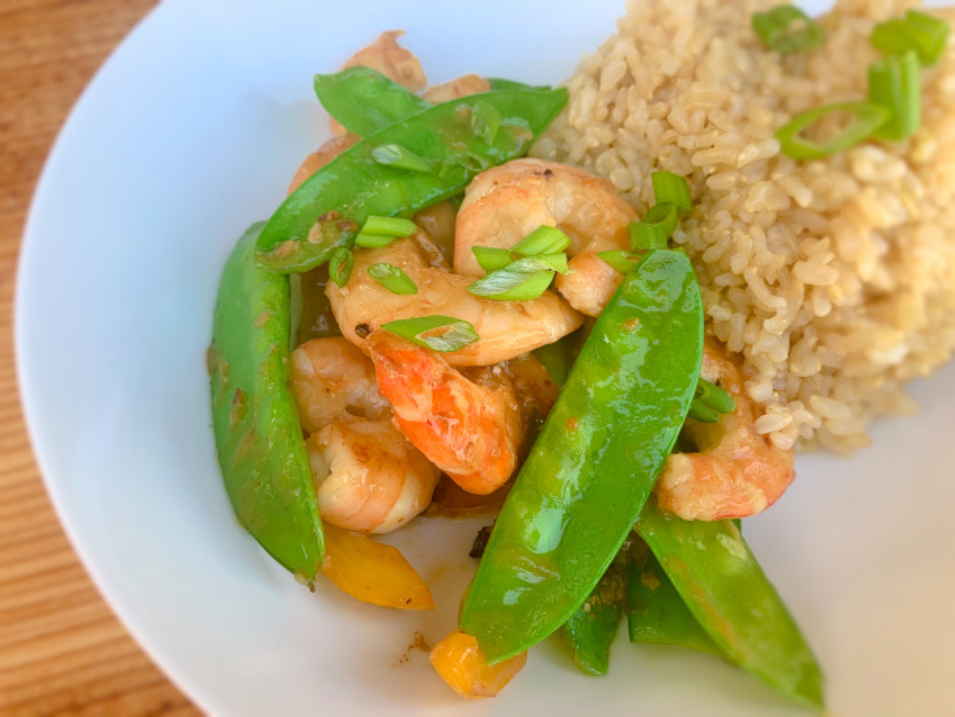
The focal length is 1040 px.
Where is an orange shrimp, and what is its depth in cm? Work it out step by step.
Position in the image: (725, 458)
Edges: (717, 520), (725, 351)
Span in pixels = √((725 − 717)² + (520 − 351)²) = 169 px
Actual span ≈ 3.2 cm
Distance = focal length × actual span ÷ span in pixels = 1040 × 3.2 ÷ 169 = 19.7 cm
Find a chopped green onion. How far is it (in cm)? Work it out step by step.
Position in the image: (839, 141)
Edges: (780, 144), (891, 113)
Span in pixels = √((891 − 780)² + (144 − 113)²) = 115 px
Actual span ≈ 2.0 cm
Distance = focal length × actual span ÷ span in pixels = 1040 × 2.0 ÷ 115 = 18.1 cm
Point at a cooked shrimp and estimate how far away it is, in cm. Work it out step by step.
Position in the image: (449, 301)
Edges: (329, 285), (572, 330)
Span in pixels = √((572 − 329)² + (330 − 285)²) = 247 px
Actual span ≈ 4.9 cm
Distance = focal length × actual span ÷ span in pixels = 1040 × 4.9 ÷ 247 = 20.6 cm
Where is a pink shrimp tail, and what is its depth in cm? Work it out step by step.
Position in the image: (448, 414)
Edges: (369, 336), (509, 476)
Span in pixels = √((509 − 369)² + (476 − 336)²) = 198 px
Actual span ≈ 3.7 cm
Distance = focal length × actual span ÷ span in pixels = 1040 × 3.7 ÷ 198 = 19.4 cm
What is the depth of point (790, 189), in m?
0.201
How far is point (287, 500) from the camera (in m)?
0.200
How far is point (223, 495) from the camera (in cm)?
21.2
